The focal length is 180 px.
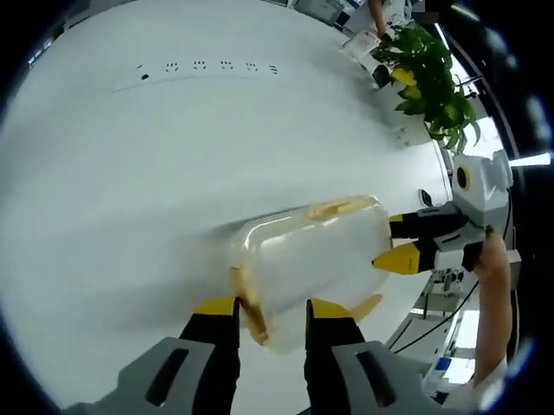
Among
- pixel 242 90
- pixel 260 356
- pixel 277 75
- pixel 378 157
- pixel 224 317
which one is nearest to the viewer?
pixel 224 317

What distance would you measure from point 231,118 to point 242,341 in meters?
0.26

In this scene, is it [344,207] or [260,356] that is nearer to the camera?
[344,207]

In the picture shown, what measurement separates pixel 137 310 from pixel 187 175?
0.490 feet

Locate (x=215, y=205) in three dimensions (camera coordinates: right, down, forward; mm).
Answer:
(-58, -9, 178)

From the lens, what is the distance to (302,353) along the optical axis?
0.635ft

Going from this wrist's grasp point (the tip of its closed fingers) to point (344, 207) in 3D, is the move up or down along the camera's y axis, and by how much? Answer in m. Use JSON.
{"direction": "up", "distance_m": 0.056}

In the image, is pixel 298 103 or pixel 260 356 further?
pixel 298 103

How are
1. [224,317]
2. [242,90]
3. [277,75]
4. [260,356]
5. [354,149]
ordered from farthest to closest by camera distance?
[354,149] > [277,75] > [242,90] > [260,356] > [224,317]

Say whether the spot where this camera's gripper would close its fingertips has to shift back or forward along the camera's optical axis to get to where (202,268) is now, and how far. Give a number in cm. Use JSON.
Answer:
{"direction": "forward", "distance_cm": 3.9}

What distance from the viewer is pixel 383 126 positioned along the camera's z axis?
392mm

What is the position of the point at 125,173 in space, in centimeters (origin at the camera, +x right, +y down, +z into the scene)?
(-15.0, -4.2, 13.8)

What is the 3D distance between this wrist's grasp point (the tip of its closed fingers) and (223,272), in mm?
67

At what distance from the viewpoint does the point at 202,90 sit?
7.32 inches

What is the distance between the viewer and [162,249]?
14.8 cm

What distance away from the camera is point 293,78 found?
26.3cm

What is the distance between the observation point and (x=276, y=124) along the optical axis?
0.23 meters

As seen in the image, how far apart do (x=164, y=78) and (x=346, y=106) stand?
34.4cm

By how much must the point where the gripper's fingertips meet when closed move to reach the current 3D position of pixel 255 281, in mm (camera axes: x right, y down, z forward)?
(-9, -7, -12)

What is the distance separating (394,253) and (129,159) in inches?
11.06

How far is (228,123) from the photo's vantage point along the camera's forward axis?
7.72 inches

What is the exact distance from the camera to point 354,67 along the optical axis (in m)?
0.42

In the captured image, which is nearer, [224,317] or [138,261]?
[224,317]

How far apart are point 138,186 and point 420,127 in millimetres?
582

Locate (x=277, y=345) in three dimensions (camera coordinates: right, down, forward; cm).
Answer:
(0.3, 9.8, 11.2)

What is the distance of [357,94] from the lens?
14.30 inches

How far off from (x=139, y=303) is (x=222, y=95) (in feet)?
0.85
